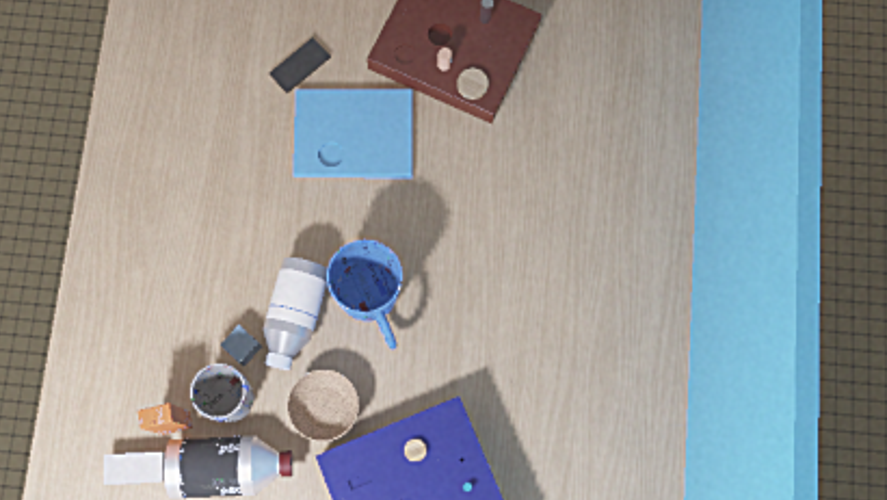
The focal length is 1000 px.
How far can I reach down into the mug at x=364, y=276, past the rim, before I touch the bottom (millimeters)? 88
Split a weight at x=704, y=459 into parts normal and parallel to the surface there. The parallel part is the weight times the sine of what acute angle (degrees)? 90
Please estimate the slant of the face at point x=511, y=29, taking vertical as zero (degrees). 90
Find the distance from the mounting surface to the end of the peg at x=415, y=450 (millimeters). 8
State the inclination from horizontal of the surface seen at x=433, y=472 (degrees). 0
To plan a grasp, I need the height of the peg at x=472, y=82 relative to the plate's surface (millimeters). 6
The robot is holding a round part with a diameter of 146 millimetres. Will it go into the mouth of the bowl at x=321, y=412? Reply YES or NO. NO.
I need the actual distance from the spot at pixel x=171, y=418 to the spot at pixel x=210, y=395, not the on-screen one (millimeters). 108
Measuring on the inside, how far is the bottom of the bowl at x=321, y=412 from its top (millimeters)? 32
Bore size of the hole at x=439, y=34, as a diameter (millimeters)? 31
